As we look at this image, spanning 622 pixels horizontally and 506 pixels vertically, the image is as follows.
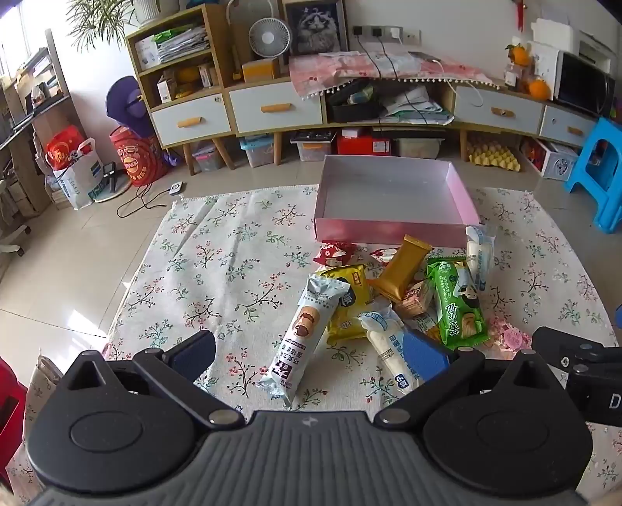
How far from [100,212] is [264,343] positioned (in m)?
1.517

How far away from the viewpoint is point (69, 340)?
794 millimetres

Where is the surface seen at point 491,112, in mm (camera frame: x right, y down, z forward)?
(765, -634, 906)

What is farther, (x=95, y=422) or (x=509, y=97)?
(x=509, y=97)

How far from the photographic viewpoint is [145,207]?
120.4 cm

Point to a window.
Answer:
[16, 43]

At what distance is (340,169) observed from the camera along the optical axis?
20.90 inches

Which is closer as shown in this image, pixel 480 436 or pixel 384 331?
pixel 480 436

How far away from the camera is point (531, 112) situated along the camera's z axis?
0.852m

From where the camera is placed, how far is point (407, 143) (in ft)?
3.653

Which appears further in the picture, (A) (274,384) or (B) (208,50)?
(B) (208,50)

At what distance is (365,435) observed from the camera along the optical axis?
0.180 ft

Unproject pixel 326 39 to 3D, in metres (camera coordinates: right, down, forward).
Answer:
(0.079, -0.987, 0.985)

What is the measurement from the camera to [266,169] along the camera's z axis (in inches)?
49.34

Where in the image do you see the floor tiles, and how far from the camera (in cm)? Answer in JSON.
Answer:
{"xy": [70, 249], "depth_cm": 113.7}

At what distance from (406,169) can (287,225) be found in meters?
0.258

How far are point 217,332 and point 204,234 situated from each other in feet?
0.664

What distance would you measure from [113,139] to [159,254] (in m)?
1.205

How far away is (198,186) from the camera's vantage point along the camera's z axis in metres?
1.239

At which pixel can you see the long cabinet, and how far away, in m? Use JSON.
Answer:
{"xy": [350, 113], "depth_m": 1.015}
